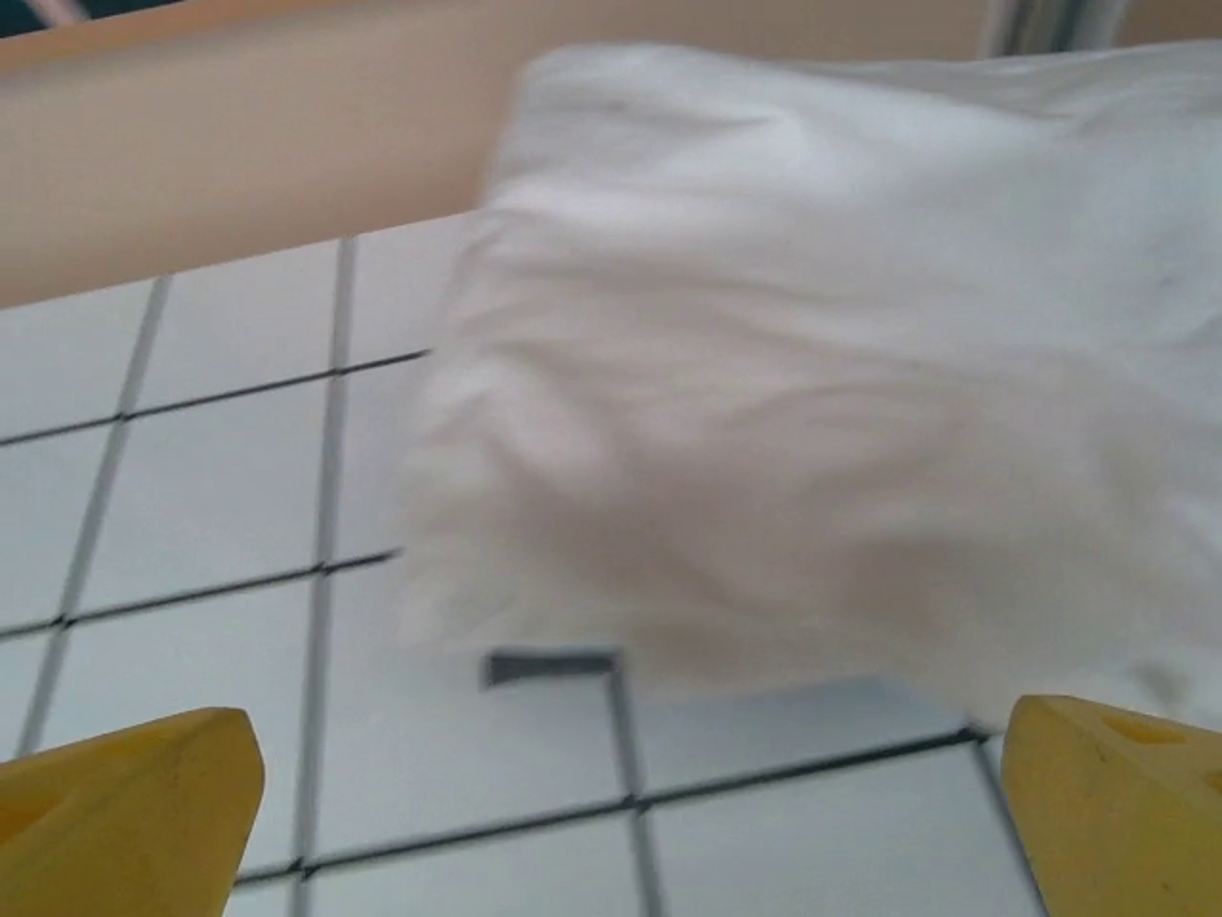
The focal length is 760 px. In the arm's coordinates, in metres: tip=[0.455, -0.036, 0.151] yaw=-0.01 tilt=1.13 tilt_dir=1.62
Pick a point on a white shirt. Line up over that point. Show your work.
White shirt: pixel (821, 383)
Spot straight below the gripper: (688, 911)
Gap right in the image ≈ 0.046 m
Gap up in the image ≈ 0.106 m
Image right, in the arm's axes = (cos(yaw), sin(yaw)) = (cos(-0.01), sin(-0.01)) = (1.000, -0.010)
Image up, in the arm's axes = (-sin(yaw), cos(yaw)) = (0.010, 1.000)
Move = gap right × image right + gap up × image up = 0.046 × (1.000, -0.010) + 0.106 × (0.010, 1.000) = (0.047, 0.106) m
Target = tip + move = (0.455, -0.036) + (0.047, 0.106) = (0.502, 0.070) m
Distance to move = √(0.047² + 0.106²) = 0.116 m
Lined up before moving (within 0.02 m)? 0.116 ≥ 0.02, so no
